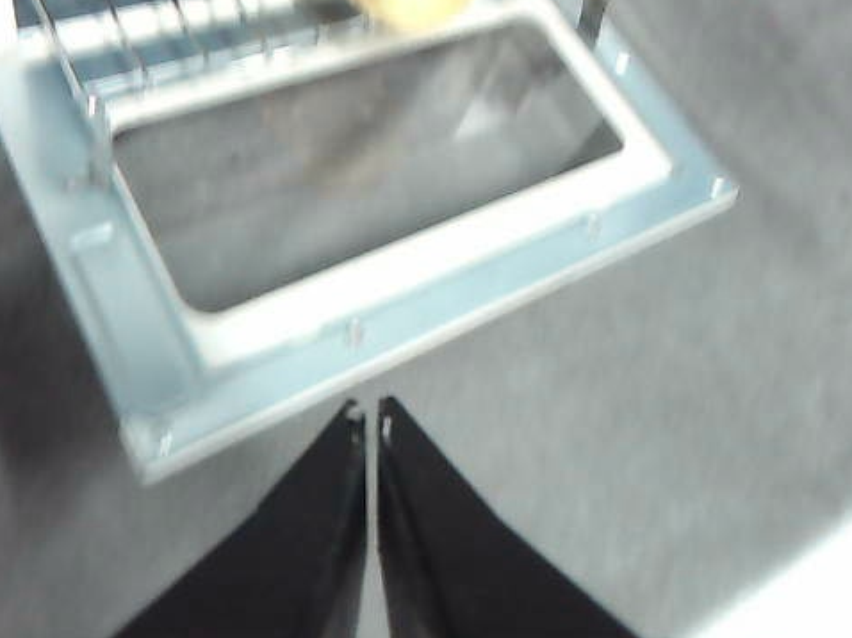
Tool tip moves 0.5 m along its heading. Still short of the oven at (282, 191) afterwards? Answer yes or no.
no
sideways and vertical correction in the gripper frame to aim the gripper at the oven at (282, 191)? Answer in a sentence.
To line the gripper up with the oven at (282, 191) in its own frame, it should move 4.1 cm left and 4.1 cm down.
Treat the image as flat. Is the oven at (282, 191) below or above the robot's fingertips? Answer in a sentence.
In the image, the oven at (282, 191) is above the robot's fingertips.
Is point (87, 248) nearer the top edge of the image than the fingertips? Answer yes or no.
Yes.
